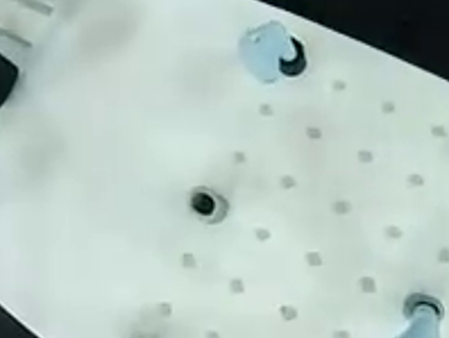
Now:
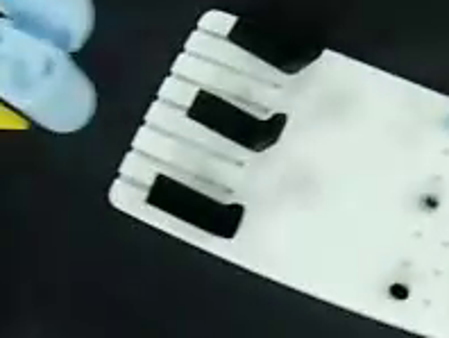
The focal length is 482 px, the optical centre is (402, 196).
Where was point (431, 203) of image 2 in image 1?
[219, 203]
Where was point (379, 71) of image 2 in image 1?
out of view
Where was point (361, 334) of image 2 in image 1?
out of view
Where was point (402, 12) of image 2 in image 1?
out of view
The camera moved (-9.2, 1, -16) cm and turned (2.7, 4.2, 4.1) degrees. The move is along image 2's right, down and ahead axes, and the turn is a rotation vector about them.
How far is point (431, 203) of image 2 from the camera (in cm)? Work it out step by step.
Match in image 1: (219, 203)
Lens distortion: too large to triangulate
Estimated depth: about 30.7 cm
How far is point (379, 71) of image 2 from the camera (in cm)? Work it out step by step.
Match in image 1: out of view, so can't triangulate
Estimated depth: about 32.6 cm
